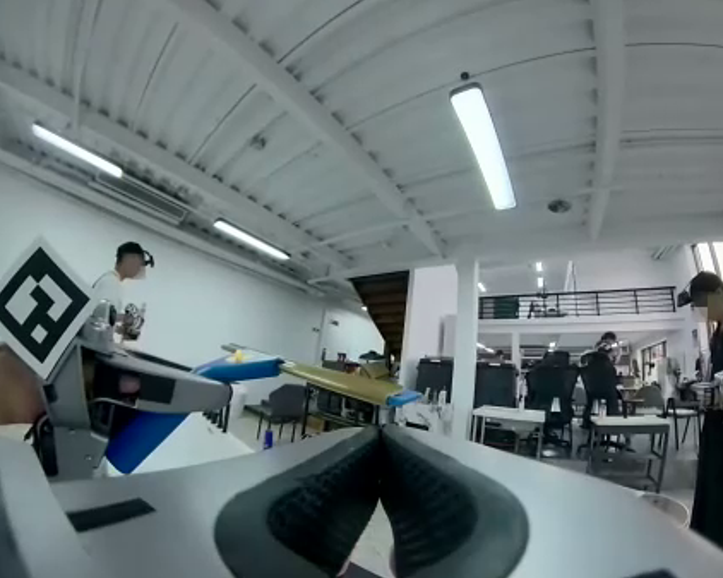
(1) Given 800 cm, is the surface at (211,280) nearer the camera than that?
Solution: Yes.
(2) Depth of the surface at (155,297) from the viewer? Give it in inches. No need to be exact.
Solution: Roughly 139 in.
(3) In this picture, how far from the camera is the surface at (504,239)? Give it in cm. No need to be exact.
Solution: Depth: 316 cm.
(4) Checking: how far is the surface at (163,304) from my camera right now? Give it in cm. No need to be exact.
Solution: The camera is 362 cm from the surface at (163,304).
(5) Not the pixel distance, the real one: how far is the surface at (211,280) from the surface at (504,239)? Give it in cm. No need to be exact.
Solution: ~476 cm
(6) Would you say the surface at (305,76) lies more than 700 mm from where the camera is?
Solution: Yes.
